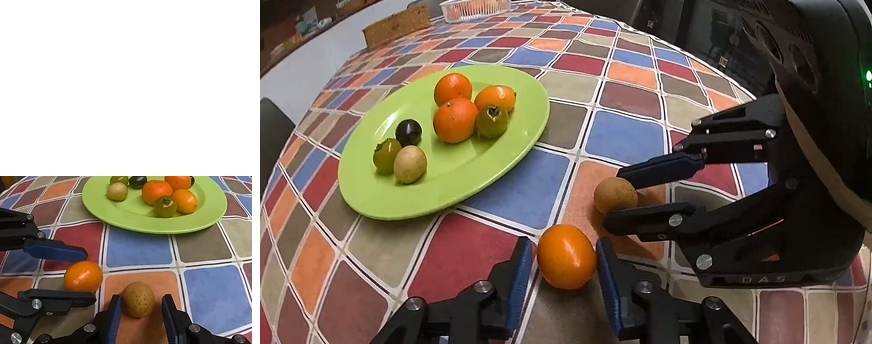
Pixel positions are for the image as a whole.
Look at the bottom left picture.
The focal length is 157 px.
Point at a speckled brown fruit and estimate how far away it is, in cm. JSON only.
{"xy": [138, 302], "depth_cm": 11.2}
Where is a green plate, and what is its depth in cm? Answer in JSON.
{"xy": [129, 219], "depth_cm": 17.1}
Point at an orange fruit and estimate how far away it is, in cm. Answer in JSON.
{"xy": [82, 276], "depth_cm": 11.9}
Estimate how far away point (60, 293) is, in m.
0.10
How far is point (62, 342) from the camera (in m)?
0.07
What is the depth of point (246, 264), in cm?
15.6
